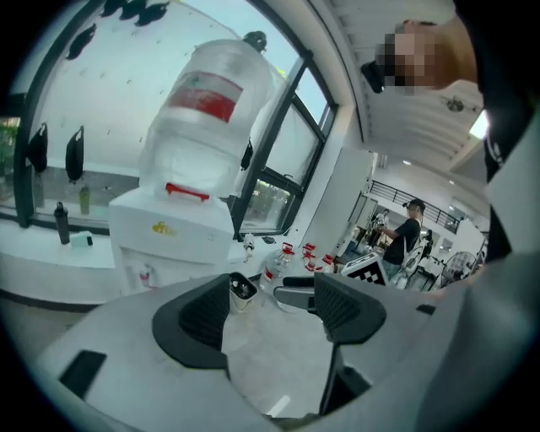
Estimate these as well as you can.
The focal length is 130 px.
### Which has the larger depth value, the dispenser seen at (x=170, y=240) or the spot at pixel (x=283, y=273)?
the spot at pixel (x=283, y=273)

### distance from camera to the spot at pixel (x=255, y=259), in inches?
~43.7 inches

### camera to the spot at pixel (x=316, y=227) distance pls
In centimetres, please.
~161.1 centimetres

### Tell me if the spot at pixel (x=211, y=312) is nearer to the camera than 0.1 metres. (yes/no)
yes

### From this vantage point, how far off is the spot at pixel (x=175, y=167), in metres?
~0.233 metres

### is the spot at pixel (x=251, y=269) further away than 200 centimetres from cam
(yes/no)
no

